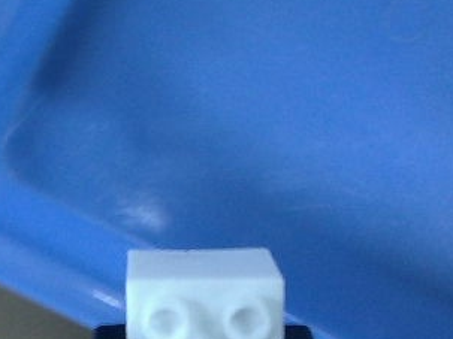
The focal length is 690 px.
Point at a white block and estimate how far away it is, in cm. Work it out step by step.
Location: (205, 309)
Opposite edges: (128, 338), (282, 337)
Apparent span = √((282 − 128)² + (338 − 337)²) = 154 px
Physical span ≈ 3.2 cm
Depth = focal length × physical span / apparent span = 690 × 3.2 / 154 = 14.3 cm
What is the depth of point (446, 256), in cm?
24.9
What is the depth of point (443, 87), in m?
0.240
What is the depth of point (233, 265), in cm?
14.8
